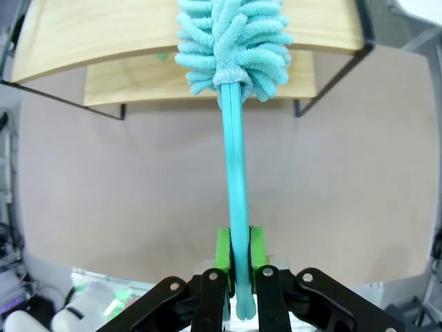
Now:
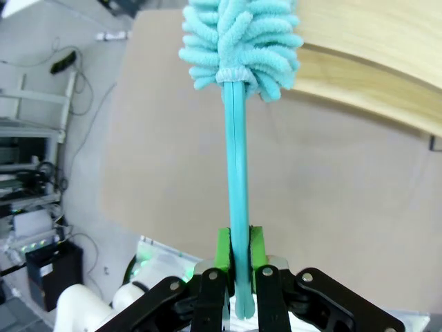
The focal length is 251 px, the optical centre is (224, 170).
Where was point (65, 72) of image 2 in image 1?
[1, 135]
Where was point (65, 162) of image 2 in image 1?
[18, 220]
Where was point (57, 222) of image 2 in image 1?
[24, 279]
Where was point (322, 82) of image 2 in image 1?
[131, 89]
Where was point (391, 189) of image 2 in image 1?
[262, 167]
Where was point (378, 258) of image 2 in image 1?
[272, 240]
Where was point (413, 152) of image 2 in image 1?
[276, 124]
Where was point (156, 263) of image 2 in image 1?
[89, 290]
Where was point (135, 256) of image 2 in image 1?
[73, 288]
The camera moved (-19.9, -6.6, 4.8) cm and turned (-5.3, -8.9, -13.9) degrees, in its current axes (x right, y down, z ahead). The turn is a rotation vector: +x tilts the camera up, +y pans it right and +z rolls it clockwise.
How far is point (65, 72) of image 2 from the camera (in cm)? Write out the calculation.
In image 1: (1, 135)
Lens distortion: too large to triangulate
Depth by eye: about 175.7 cm
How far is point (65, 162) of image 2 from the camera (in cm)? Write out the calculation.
In image 1: (18, 220)
Lens distortion: too large to triangulate
Depth by eye: about 178.6 cm
